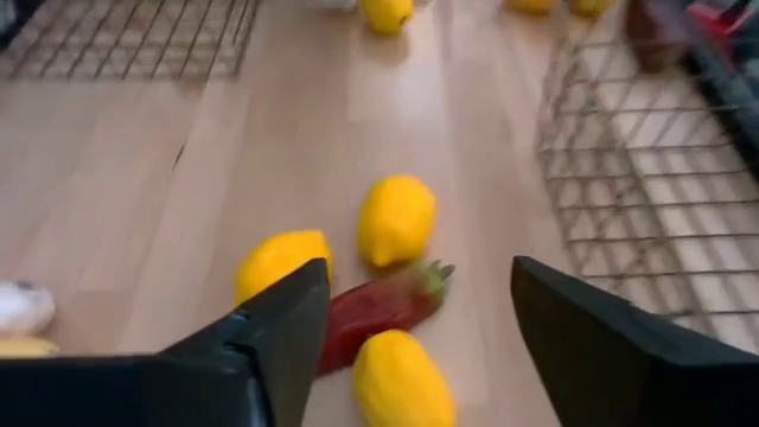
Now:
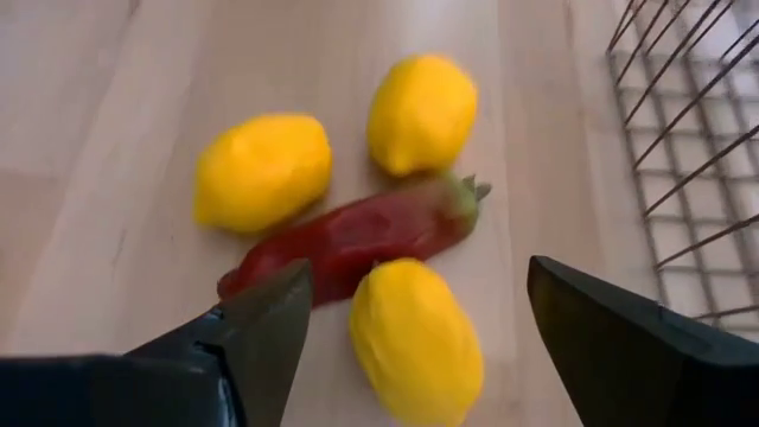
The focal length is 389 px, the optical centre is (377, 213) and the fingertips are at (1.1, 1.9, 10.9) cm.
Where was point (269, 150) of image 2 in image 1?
[286, 259]
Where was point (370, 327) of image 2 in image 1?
[367, 384]
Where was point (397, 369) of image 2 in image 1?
[390, 414]
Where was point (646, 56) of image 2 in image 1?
[568, 152]
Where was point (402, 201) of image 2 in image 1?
[386, 286]
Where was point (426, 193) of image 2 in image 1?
[403, 279]
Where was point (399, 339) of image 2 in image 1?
[390, 390]
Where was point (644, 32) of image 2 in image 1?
[564, 134]
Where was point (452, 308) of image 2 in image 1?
[429, 365]
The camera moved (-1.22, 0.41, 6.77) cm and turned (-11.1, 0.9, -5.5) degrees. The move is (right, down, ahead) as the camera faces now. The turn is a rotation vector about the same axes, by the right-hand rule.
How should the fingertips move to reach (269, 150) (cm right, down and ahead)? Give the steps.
Match in image 1: (286, 259)
Lens distortion: small
Without the rotation = (286, 259) rotated by (11.1, -0.9, 5.5) degrees = (279, 174)
Parallax in y = 174 - 150 = 24 px
Pixels from centre = 174 - 213 = -39 px
Depth = (focal length · move down - pixels from centre · move ahead) / parallax = (389 · 0.41 - (-39) · 6.77) / 24 = (159.49 - (-264.03)) / 24 = 423.52 / 24 = 17.6 cm
Right of the camera = (x - centre x) · depth / focal length = (269 - 377) · 17.6 / 389 = -4.9 cm
Down from the camera = (y - centre y) · depth / focal length = (150 - 213) · 17.6 / 389 = -2.9 cm
Offset = (right, down, depth) - fingertips = (-4.9, -2.9, 17.6) - (1.1, 1.9, 10.9) = (-6.0, -4.8, 6.7) cm
Between the fingers? no
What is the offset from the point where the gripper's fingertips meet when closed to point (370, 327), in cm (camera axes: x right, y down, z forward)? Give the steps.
Match in image 1: (367, 384)
Lens distortion: small
Without the rotation = (367, 384) rotated by (11.1, -0.9, 5.5) degrees = (350, 298)
Parallax in y = 298 - 327 = -29 px
Pixels from centre = 298 - 213 = 85 px
Depth = (focal length · move down - pixels from centre · move ahead) / parallax = (389 · 0.41 - 85 · 6.77) / (-29) = (159.49 - 575.45) / (-29) = -415.96 / (-29) = 14.3 cm
Right of the camera = (x - centre x) · depth / focal length = (370 - 377) · 14.3 / 389 = -0.3 cm
Down from the camera = (y - centre y) · depth / focal length = (327 - 213) · 14.3 / 389 = 4.2 cm
Offset = (right, down, depth) - fingertips = (-0.3, 4.2, 14.3) - (1.1, 1.9, 10.9) = (-1.4, 2.3, 3.4) cm
Between the fingers? no
